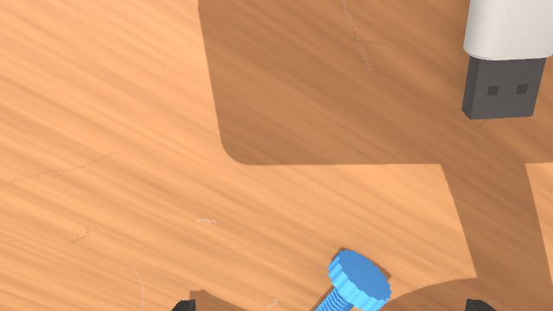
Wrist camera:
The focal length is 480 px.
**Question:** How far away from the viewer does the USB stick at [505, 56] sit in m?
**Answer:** 0.082 m

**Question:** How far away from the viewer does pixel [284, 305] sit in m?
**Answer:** 0.119 m

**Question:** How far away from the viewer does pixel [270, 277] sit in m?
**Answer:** 0.115 m

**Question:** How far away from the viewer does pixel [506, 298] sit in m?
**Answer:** 0.122 m

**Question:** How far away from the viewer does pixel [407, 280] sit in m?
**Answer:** 0.117 m

